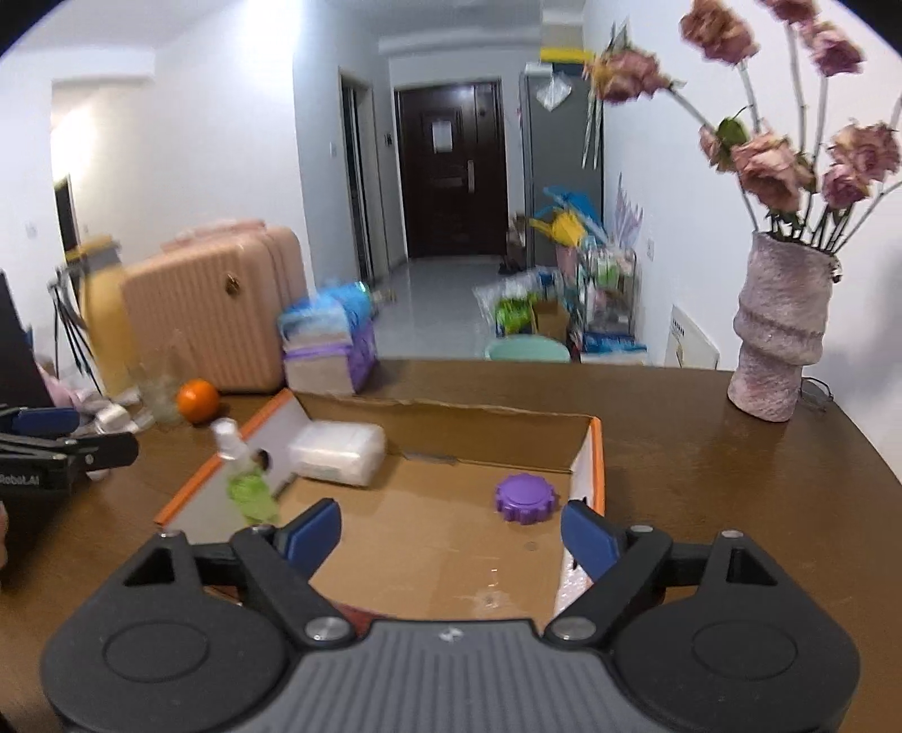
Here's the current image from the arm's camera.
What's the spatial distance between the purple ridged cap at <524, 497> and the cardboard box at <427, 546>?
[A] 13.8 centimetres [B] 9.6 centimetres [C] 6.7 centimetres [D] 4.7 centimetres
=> B
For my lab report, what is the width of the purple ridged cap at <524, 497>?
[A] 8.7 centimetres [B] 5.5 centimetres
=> B
